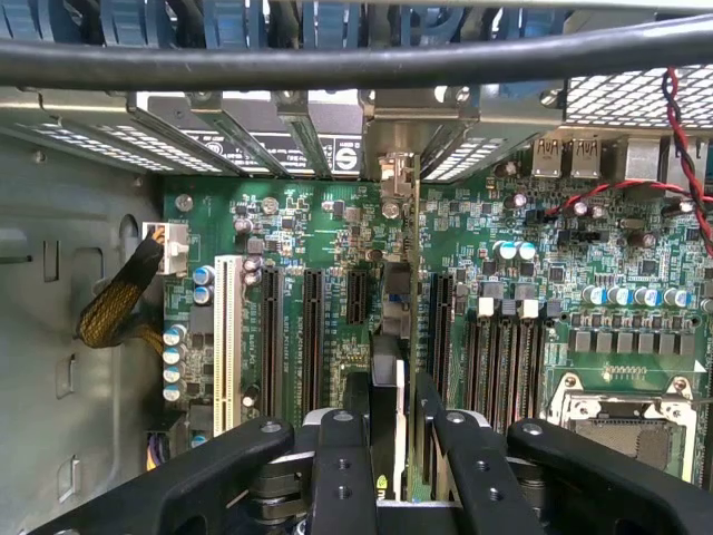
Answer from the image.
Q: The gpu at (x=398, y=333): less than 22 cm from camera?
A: yes
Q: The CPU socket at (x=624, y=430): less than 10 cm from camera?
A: no
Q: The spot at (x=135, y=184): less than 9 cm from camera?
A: no
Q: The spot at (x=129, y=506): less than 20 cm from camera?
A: yes
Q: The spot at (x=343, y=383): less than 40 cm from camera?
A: yes
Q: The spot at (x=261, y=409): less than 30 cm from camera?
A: yes
